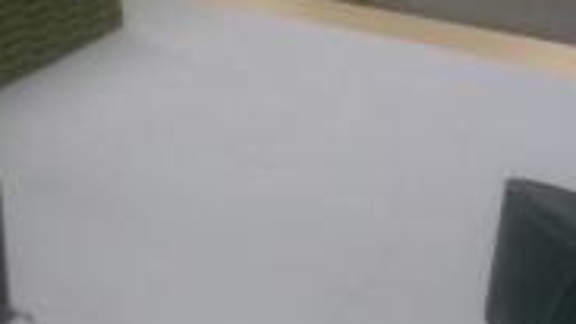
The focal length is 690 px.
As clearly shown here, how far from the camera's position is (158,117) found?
0.418 m

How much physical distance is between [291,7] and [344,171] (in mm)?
285

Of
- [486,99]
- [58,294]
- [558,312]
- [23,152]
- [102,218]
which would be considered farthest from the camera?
[486,99]

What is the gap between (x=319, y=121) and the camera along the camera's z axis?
1.378 ft

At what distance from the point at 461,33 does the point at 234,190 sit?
301 mm

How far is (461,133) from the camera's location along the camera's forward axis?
16.24 inches

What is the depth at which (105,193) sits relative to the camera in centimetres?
35.3

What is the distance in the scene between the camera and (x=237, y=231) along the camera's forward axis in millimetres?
332

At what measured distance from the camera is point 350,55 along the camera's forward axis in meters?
0.496

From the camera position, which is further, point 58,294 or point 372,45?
point 372,45

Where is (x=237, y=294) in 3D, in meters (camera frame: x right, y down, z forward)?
(-0.023, 0.057, 0.297)

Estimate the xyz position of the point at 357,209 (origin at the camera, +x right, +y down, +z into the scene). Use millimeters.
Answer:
(33, 24, 349)

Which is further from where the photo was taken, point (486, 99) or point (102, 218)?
point (486, 99)

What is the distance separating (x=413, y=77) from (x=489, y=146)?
3.50 inches

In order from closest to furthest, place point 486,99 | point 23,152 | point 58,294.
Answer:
1. point 58,294
2. point 23,152
3. point 486,99

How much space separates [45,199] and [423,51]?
28.9 centimetres

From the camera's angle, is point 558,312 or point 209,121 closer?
point 558,312

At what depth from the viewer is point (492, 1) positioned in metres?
2.319

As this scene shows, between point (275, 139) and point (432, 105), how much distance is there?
0.342 ft

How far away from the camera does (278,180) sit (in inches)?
14.45

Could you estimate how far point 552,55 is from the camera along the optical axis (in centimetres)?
55.0

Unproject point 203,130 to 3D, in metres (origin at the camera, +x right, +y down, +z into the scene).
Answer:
(-0.052, -0.019, 0.408)

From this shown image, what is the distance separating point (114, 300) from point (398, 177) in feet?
0.538
